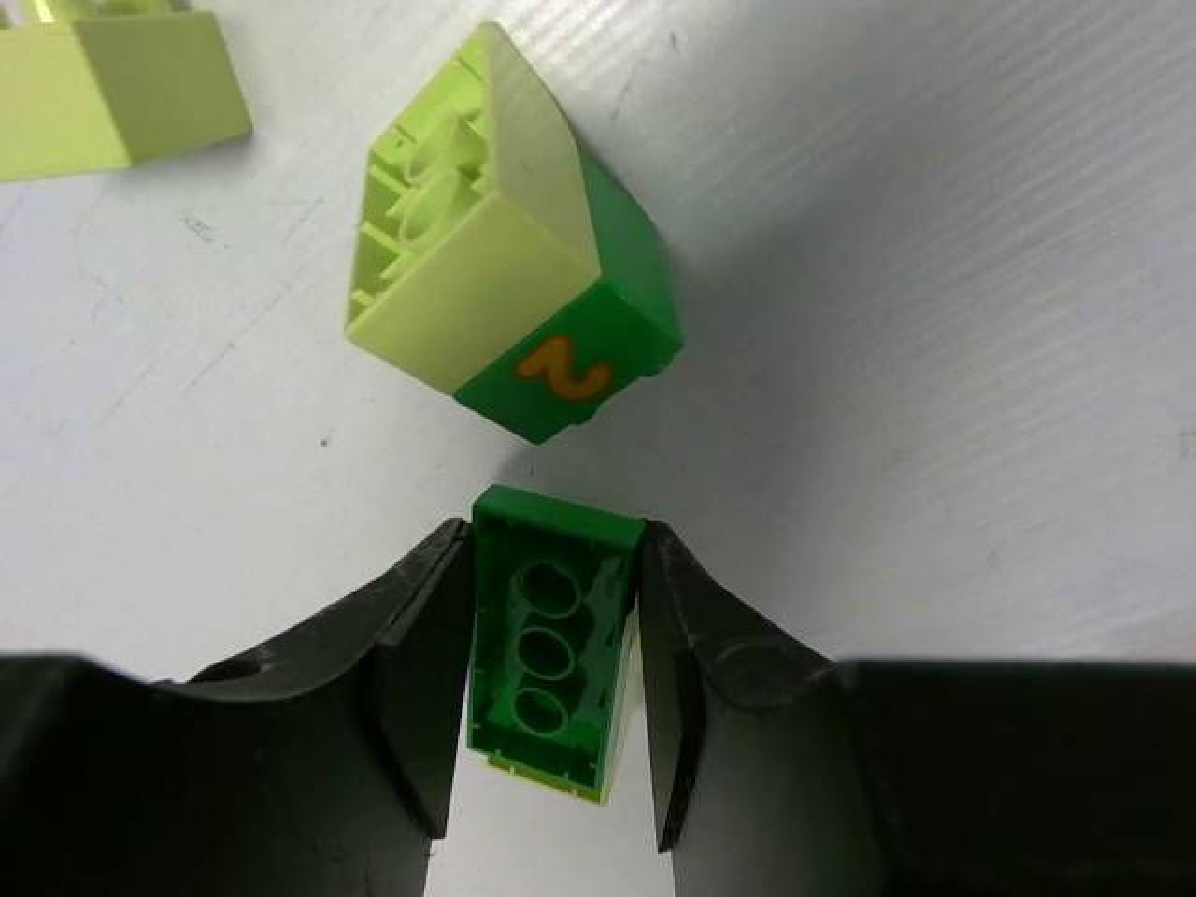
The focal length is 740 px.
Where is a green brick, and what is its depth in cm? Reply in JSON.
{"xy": [554, 634], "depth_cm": 13.9}
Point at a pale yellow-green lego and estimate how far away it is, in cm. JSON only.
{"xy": [475, 234], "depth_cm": 9.0}
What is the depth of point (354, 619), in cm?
9.2
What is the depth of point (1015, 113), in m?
0.108
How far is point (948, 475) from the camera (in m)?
0.144
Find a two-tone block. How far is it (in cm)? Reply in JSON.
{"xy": [512, 279], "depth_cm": 9.6}
